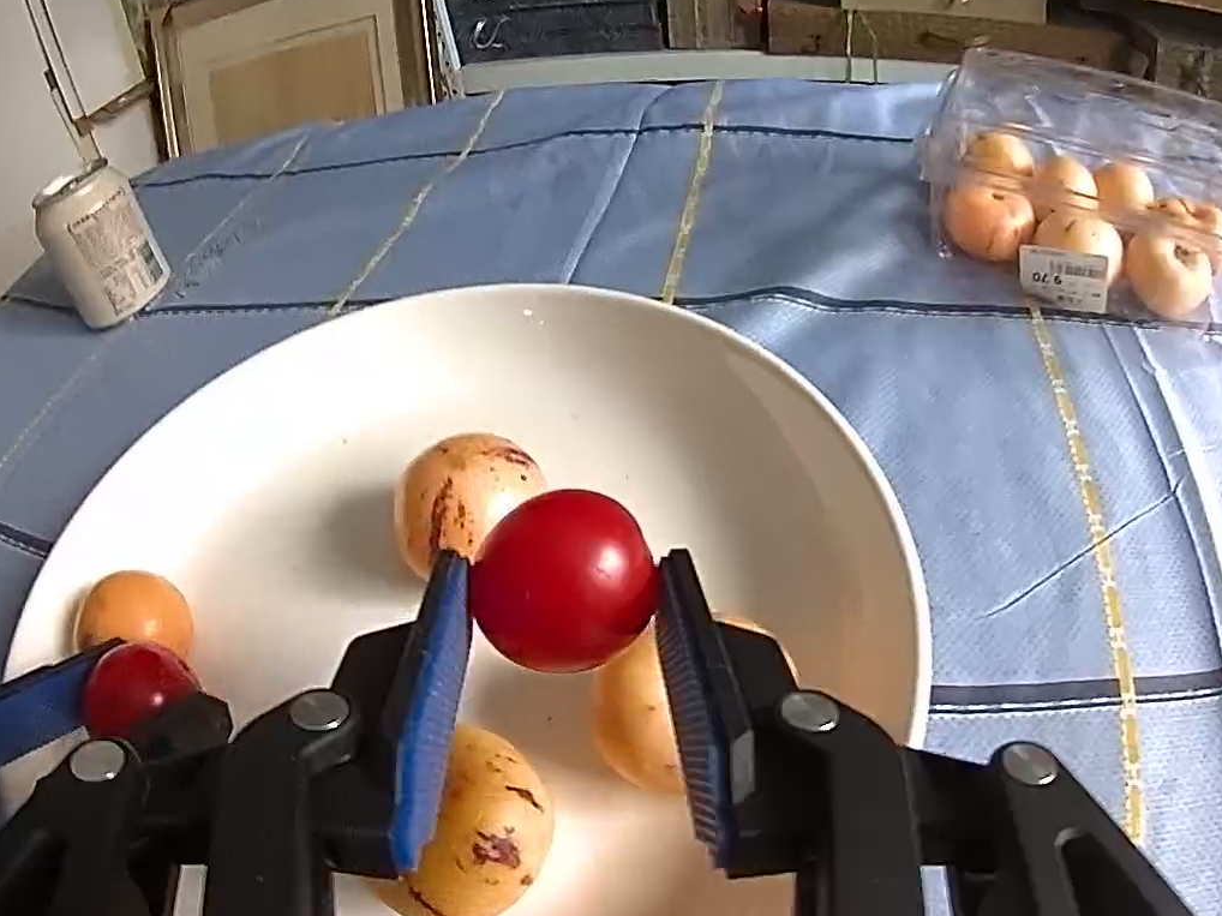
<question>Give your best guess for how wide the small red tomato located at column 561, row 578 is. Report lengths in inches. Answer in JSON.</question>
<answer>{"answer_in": 1.2}</answer>
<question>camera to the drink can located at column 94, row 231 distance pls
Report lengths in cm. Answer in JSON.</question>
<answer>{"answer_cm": 34.6}</answer>
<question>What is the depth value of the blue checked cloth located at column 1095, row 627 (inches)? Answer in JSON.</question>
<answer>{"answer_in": 6.2}</answer>
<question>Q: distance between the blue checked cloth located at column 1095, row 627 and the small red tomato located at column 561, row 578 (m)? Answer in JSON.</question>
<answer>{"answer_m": 0.161}</answer>
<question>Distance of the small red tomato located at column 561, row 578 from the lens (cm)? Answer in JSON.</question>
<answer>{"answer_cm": 11.2}</answer>
